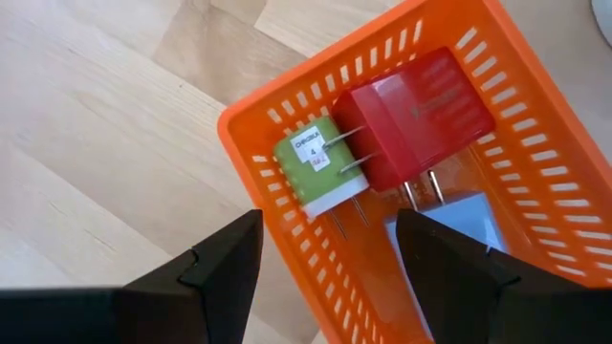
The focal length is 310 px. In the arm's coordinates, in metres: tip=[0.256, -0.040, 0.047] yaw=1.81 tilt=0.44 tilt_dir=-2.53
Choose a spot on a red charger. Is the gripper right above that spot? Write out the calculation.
Red charger: at (417, 114)
Where the gripper would land: (342, 209)
Offset right in the picture: about 0.032 m
Offset up in the picture: about 0.043 m
Picture right, in the arm's axes = (cos(yaw), sin(yaw)) = (cos(1.81), sin(1.81)) = (-0.237, 0.972)
Picture up, in the arm's axes = (-sin(yaw), cos(yaw)) = (-0.972, -0.237)
Move = offset right * picture right + offset up * picture up = 0.032 * (-0.237, 0.972) + 0.043 * (-0.972, -0.237) = (-0.049, 0.021) m
Target = tip + move = (0.256, -0.040) + (-0.049, 0.021) = (0.207, -0.019) m
Length of the move = sqrt((-0.049)^2 + 0.021^2) = 0.053 m
Lined up (within 0.02 m)? 0.053 >= 0.02, so no
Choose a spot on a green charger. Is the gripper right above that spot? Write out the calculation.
Green charger: at (319, 166)
Where the gripper would land: (342, 209)
Offset right in the picture: about -0.009 m
Offset up in the picture: about 0.022 m
Picture right, in the arm's axes = (cos(yaw), sin(yaw)) = (cos(1.81), sin(1.81)) = (-0.237, 0.972)
Picture up, in the arm's axes = (-sin(yaw), cos(yaw)) = (-0.972, -0.237)
Move = offset right * picture right + offset up * picture up = -0.009 * (-0.237, 0.972) + 0.022 * (-0.972, -0.237) = (-0.019, -0.014) m
Target = tip + move = (0.256, -0.040) + (-0.019, -0.014) = (0.237, -0.054) m
Length of the move = sqrt((-0.019)^2 + (-0.014)^2) = 0.024 m
Lined up (within 0.02 m)? 0.024 >= 0.02, so no
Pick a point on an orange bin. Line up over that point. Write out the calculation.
Orange bin: at (538, 167)
Where the gripper would land: (342, 209)
Offset right in the picture: about 0.081 m
Offset up in the picture: about 0.020 m
Picture right, in the arm's axes = (cos(yaw), sin(yaw)) = (cos(1.81), sin(1.81)) = (-0.237, 0.972)
Picture up, in the arm's axes = (-sin(yaw), cos(yaw)) = (-0.972, -0.237)
Move = offset right * picture right + offset up * picture up = 0.081 * (-0.237, 0.972) + 0.020 * (-0.972, -0.237) = (-0.039, 0.074) m
Target = tip + move = (0.256, -0.040) + (-0.039, 0.074) = (0.217, 0.034) m
Length of the move = sqrt((-0.039)^2 + 0.074^2) = 0.084 m
Lined up to begin with (within 0.02 m)? 0.084 >= 0.02, so no
